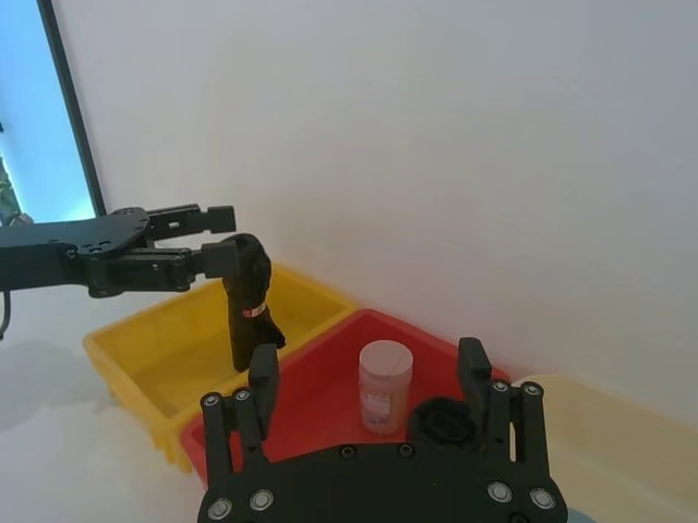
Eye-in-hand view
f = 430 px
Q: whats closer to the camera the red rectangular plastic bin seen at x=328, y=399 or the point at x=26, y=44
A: It looks like the red rectangular plastic bin seen at x=328, y=399 is nearer.
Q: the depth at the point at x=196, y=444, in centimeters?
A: Its depth is about 32.4 cm.
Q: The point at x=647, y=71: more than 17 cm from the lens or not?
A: yep
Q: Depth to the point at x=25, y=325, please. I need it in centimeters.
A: I'd estimate 55.2 cm.
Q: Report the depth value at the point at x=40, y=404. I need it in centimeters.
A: The point at x=40, y=404 sits about 44.1 cm away.
